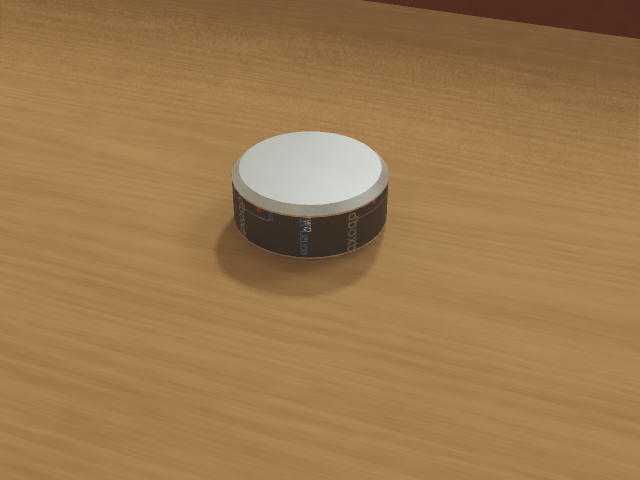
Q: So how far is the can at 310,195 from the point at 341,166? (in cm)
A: 3.3
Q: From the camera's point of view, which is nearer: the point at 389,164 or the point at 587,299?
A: point at 587,299
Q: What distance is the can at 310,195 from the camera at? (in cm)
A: 48.2
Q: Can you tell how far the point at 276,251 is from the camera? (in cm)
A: 49.2
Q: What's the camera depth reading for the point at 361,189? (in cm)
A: 48.7
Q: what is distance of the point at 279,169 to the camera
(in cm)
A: 50.3
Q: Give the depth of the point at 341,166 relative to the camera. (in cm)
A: 50.6
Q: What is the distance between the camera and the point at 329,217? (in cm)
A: 47.6
